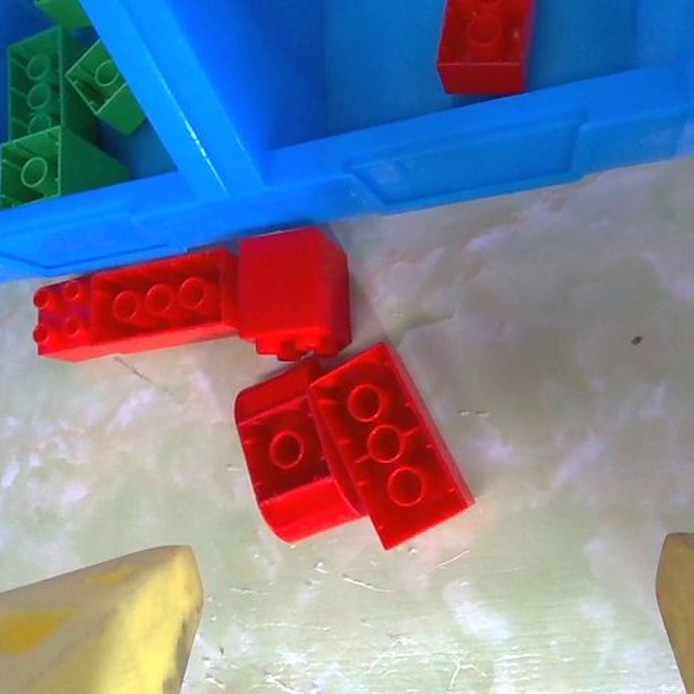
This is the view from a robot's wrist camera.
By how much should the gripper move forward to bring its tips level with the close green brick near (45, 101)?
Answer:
209 mm
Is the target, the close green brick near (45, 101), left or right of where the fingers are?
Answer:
left
